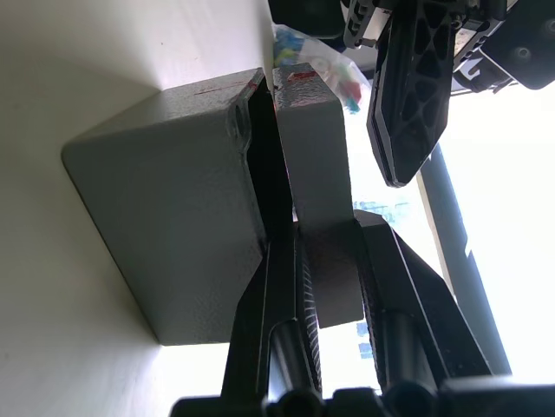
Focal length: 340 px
**Depth to the spot at pixel (531, 49), please.
A. 6.2 in
B. 10.6 in
C. 18.1 in**
A. 6.2 in

**Is the spot at pixel (199, 39) more remote from the camera than the spot at pixel (48, 241)?
A. No
B. Yes**
B. Yes

**In this picture, how far from the camera is the spot at pixel (166, 290)?
A. 4.0 in
B. 10.4 in
C. 16.7 in
D. 6.4 in**
A. 4.0 in

**I need to know which is nearer the camera, the spot at pixel (457, 26) or the spot at pixel (318, 147).
A. the spot at pixel (457, 26)
B. the spot at pixel (318, 147)**
B. the spot at pixel (318, 147)

**Along the viewing direction, how far away is the spot at pixel (383, 257)?
A. 2.8 in
B. 4.8 in**
A. 2.8 in

**Based on this photo, what's the distance between the spot at pixel (166, 290) and the spot at pixel (318, 147)?
A. 1.4 in
B. 2.5 in**
B. 2.5 in

**I'm wondering how far the spot at pixel (457, 26) is from the spot at pixel (48, 241).
A. 13.5 in
B. 6.2 in**
B. 6.2 in

